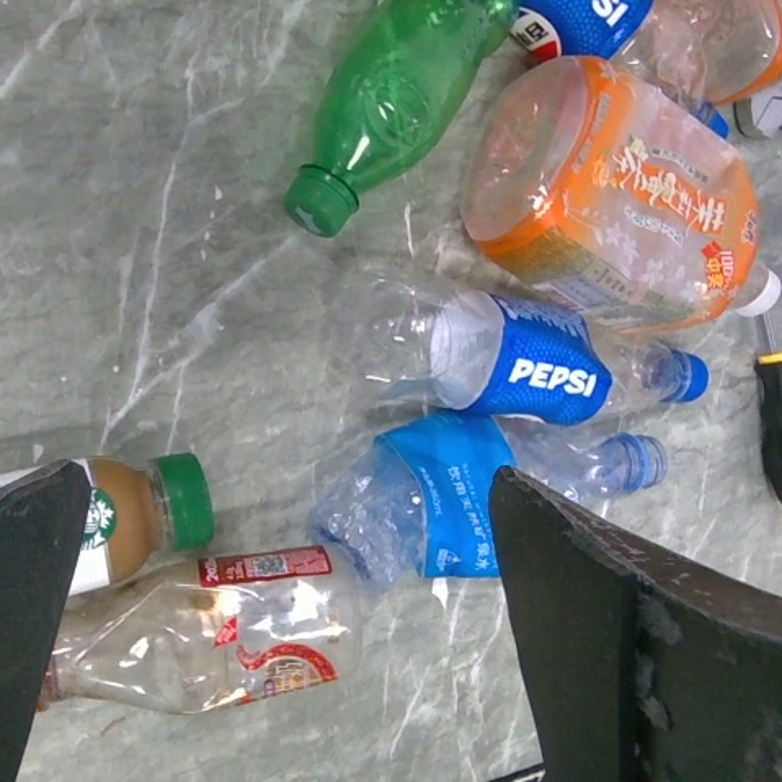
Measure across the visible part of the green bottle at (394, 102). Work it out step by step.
True size ≈ 5.6 cm
Opposite edges: (338, 67), (441, 133)
Apparent size = √((441 − 338)² + (133 − 67)²) = 122 px
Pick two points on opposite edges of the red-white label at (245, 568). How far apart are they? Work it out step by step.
True size ≈ 5.4 cm
Opposite edges: (200, 573), (328, 559)
Apparent size = √((328 − 200)² + (573 − 559)²) = 129 px
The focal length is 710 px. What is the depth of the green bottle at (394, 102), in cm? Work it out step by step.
Distance = focal length × true size / apparent size = 710 × 5.6 / 122 = 32.6 cm
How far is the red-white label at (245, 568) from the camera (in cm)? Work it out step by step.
Distance = focal length × true size / apparent size = 710 × 5.4 / 129 = 29.7 cm
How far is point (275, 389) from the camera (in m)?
0.343
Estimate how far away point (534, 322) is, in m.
0.337
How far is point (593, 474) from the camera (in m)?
0.380
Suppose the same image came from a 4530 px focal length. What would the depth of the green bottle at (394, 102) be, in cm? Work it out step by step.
Distance = focal length × true size / apparent size = 4530 × 5.6 / 122 = 207.9 cm
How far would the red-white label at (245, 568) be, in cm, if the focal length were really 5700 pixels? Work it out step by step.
Distance = focal length × true size / apparent size = 5700 × 5.4 / 129 = 238.6 cm
